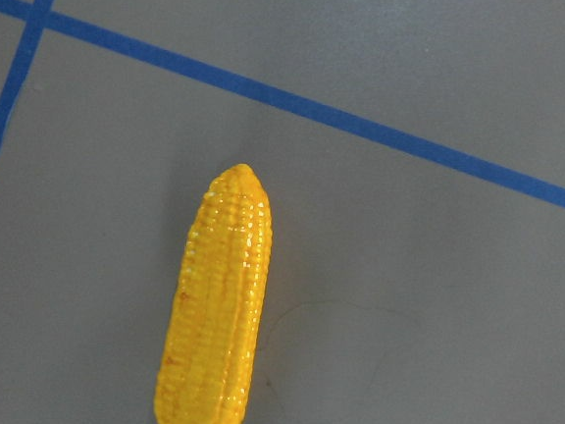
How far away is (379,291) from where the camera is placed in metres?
0.247

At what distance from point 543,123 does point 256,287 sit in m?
0.180

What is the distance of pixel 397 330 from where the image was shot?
0.813 feet

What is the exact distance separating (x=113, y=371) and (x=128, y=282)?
0.161 feet

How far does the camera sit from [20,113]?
24.2 centimetres

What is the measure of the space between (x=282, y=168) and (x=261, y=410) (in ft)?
0.436

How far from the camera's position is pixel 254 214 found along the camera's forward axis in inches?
8.40

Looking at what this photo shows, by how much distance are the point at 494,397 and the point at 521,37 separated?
199mm

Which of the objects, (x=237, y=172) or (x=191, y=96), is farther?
(x=191, y=96)

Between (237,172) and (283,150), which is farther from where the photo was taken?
(283,150)

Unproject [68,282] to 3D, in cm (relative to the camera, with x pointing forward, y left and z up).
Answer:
(24.4, 11.5, -3.8)

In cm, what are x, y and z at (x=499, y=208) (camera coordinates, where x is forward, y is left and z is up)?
(24.7, -11.9, 0.2)

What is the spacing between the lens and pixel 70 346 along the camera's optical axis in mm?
245

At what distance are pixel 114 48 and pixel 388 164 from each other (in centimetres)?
16.0

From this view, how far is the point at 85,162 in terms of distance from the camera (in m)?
0.243

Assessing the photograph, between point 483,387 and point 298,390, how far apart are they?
0.102 meters

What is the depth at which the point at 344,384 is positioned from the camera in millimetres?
248

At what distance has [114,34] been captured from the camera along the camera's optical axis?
0.242 meters

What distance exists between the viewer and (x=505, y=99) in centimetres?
24.6

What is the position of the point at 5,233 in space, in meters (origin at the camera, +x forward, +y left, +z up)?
(0.244, 0.149, -0.011)
